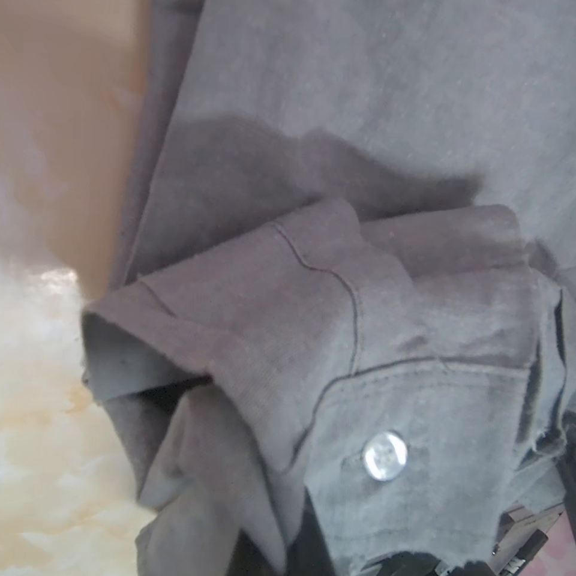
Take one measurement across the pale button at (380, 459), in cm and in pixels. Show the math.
True size ≈ 1.3 cm
Edge pixels: (367, 473), (401, 439)
Size in pixels = √((401 − 367)² + (473 − 439)²) = 48 px
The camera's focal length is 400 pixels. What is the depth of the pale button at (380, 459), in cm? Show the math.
Distance from the camera = focal length × true size ÷ size in pixels = 400 × 1.3 ÷ 48 = 10.8 cm
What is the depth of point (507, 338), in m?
0.115
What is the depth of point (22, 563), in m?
0.151
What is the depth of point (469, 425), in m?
0.119
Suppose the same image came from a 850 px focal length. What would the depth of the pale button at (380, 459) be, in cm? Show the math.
Distance from the camera = focal length × true size ÷ size in pixels = 850 × 1.3 ÷ 48 = 23.0 cm
